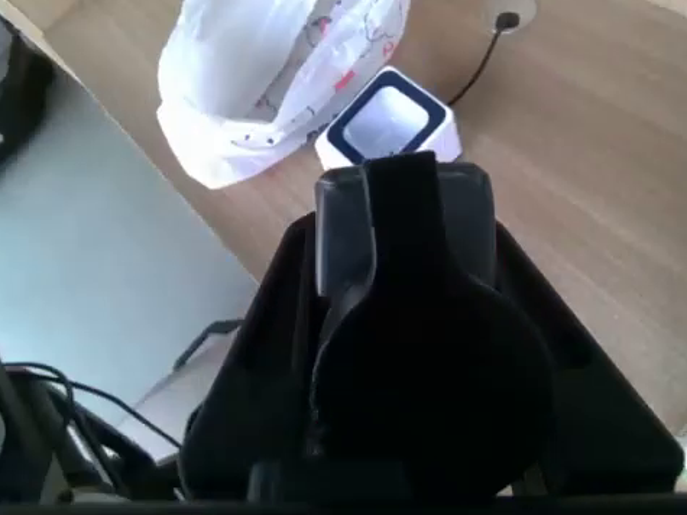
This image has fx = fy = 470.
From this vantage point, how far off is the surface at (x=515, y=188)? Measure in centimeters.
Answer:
Its depth is about 43.8 cm.
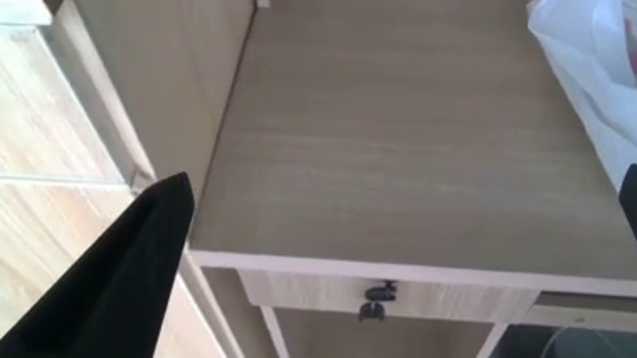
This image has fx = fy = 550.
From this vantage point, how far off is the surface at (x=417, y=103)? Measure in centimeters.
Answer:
Its depth is about 57.7 cm.
